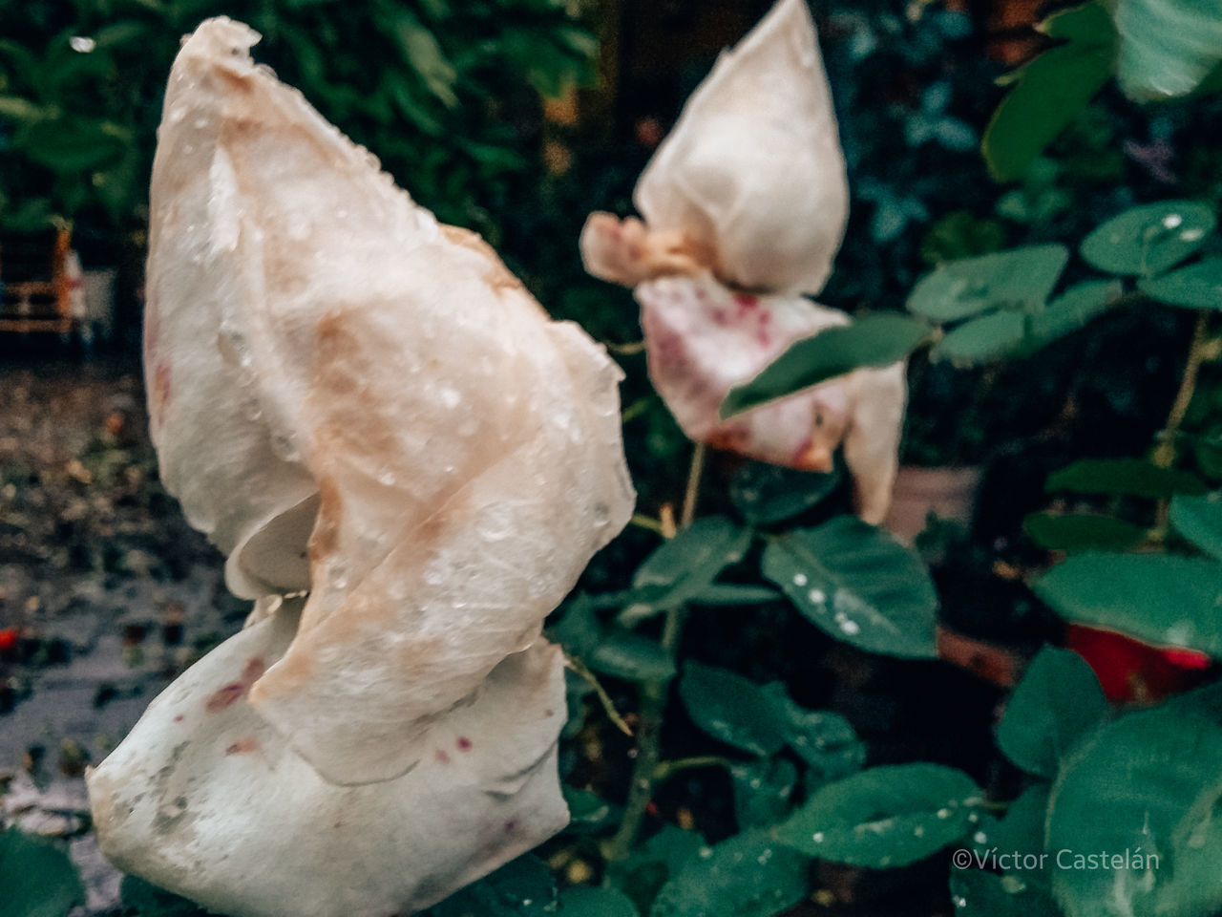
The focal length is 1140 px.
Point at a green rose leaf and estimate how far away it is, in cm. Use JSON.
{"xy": [885, 816], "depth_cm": 21.7}
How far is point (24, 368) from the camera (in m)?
0.276
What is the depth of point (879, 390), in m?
0.308
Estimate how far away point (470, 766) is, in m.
0.183
